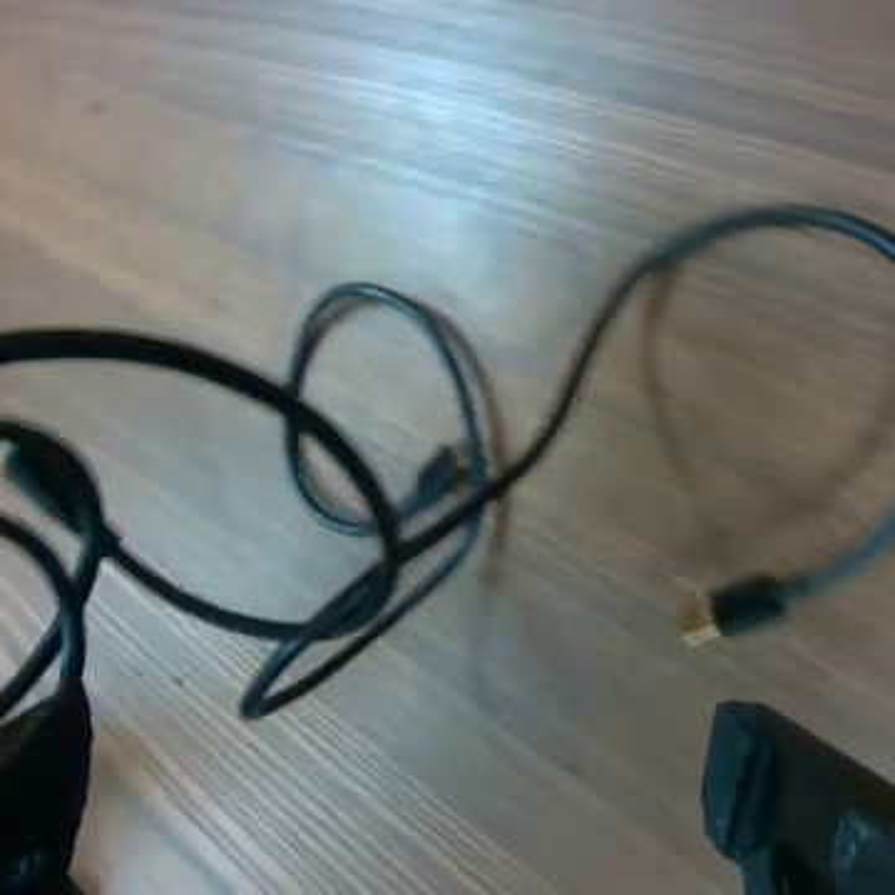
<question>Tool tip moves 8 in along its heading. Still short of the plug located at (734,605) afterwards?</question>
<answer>no</answer>
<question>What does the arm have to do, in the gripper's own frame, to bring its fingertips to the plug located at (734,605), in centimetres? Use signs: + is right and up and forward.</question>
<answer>10.8, -9.0, 15.2</answer>
